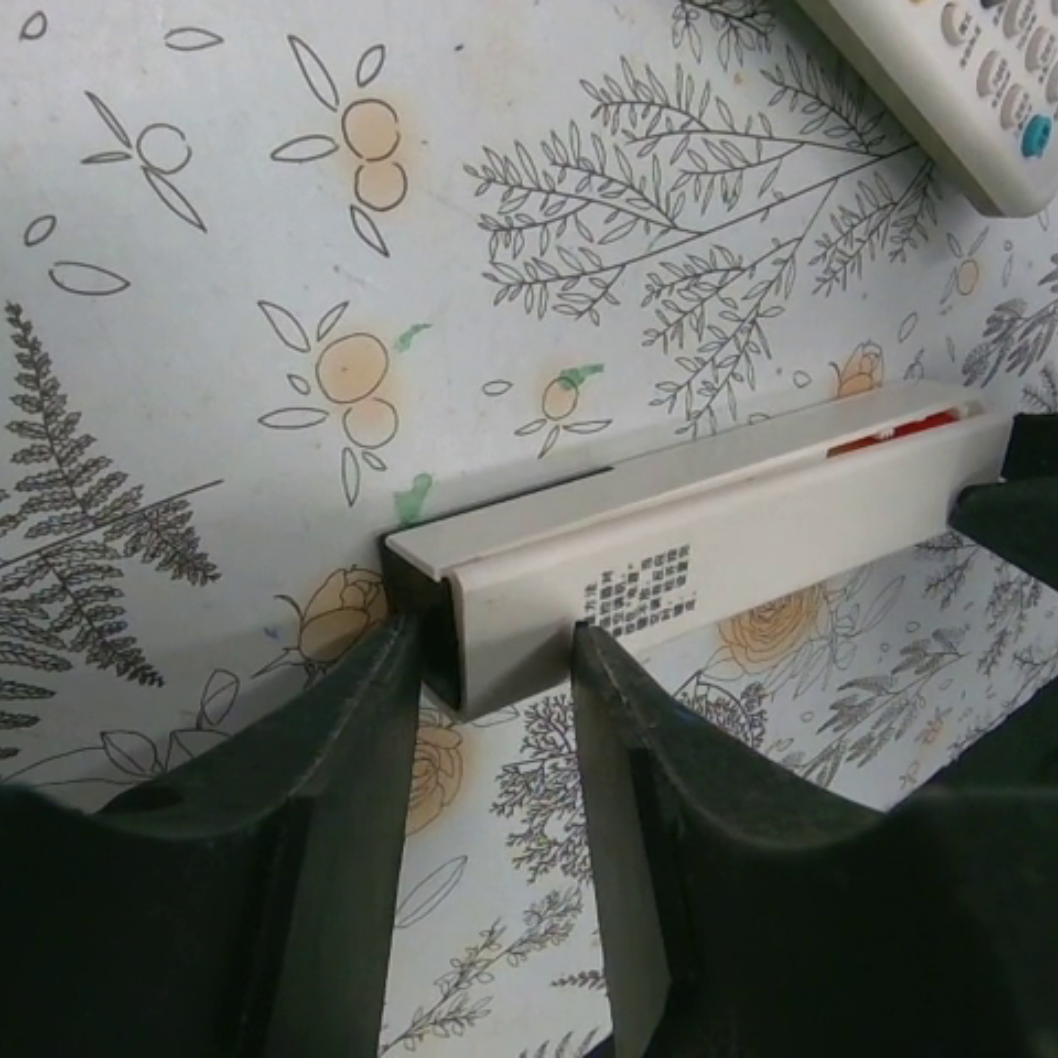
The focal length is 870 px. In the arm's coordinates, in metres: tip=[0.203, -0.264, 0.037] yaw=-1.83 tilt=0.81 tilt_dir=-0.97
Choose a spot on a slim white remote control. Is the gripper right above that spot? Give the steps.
Slim white remote control: pixel (992, 82)
Going straight down, the gripper lands at: (495, 641)
Offset right in the image: about 0.109 m
Offset up in the image: about 0.098 m
Image right, in the arm's axes = (cos(yaw), sin(yaw)) = (cos(-1.83), sin(-1.83)) = (-0.256, -0.967)
Image up, in the arm's axes = (-sin(yaw), cos(yaw)) = (0.967, -0.256)
Move = offset right * image right + offset up * image up = 0.109 * (-0.256, -0.967) + 0.098 * (0.967, -0.256) = (0.067, -0.130) m
Goal = tip + move = (0.203, -0.264) + (0.067, -0.130) = (0.270, -0.394) m
Length of the move = sqrt(0.067^2 + (-0.130)^2) = 0.146 m
Lined up (within 0.02 m)? 0.146 >= 0.02, so no
